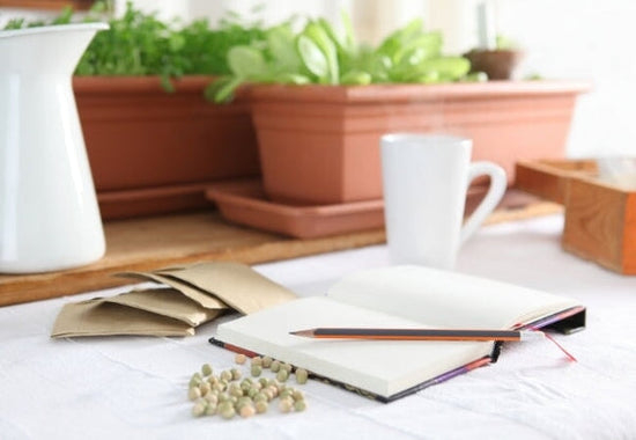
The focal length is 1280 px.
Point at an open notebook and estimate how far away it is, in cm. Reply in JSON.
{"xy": [398, 312], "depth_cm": 93.6}
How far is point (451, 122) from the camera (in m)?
1.284
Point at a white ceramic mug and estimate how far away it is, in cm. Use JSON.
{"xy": [433, 196], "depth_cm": 107.9}
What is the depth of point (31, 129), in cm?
104.0
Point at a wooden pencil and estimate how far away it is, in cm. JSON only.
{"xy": [420, 335], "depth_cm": 86.2}
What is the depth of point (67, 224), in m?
1.053
